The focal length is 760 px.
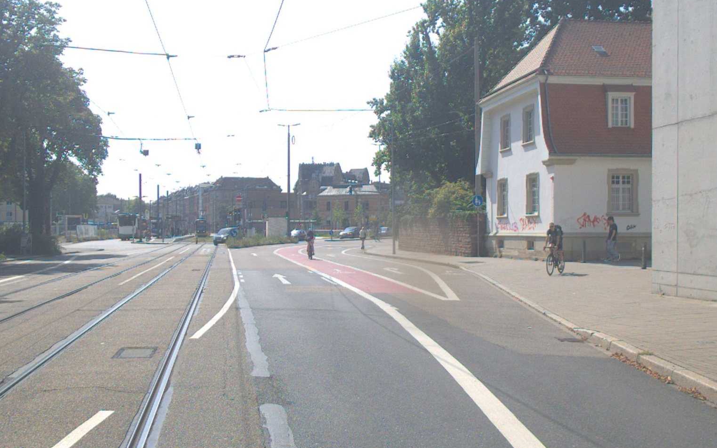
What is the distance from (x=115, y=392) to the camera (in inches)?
275

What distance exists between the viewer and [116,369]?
7.87m

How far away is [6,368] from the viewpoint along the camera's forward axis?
26.5ft

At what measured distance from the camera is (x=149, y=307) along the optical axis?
46.8 ft

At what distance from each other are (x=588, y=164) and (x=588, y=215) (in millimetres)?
2136

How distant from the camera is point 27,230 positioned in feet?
147

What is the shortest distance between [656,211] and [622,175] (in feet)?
53.6

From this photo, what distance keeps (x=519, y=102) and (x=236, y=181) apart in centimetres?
3566

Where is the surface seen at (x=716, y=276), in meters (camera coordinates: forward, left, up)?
(16.46, -7.60, -1.06)

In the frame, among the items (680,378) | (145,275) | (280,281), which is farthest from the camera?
(145,275)

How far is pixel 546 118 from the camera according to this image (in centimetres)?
3377

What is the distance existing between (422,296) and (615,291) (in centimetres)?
458

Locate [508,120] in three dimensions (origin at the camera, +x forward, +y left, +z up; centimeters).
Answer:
(3940, -769, 503)

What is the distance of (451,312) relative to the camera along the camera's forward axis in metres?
14.9

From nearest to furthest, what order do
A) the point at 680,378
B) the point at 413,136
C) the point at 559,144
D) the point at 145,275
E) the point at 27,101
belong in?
1. the point at 680,378
2. the point at 145,275
3. the point at 559,144
4. the point at 27,101
5. the point at 413,136

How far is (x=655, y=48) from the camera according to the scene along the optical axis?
18797 mm

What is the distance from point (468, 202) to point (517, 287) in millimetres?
24866

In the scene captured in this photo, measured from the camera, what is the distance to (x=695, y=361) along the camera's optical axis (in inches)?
363

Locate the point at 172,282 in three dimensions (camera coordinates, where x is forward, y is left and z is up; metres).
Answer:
(20.64, 5.09, -1.53)

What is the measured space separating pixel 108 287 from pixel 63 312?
5.76 meters

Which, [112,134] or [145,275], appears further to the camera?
[112,134]

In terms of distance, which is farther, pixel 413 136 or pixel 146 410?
pixel 413 136

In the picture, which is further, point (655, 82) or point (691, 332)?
point (655, 82)
